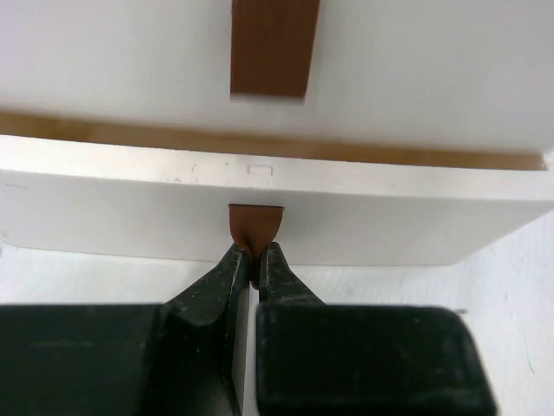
The z-distance from the camera to the spot at [216, 201] is five inches.
The z-distance from the camera to the spot at [207, 217] is five inches.
The z-distance from the camera to the spot at [440, 190] is five inches.
The z-distance from the camera to the spot at [142, 300] is six inches.
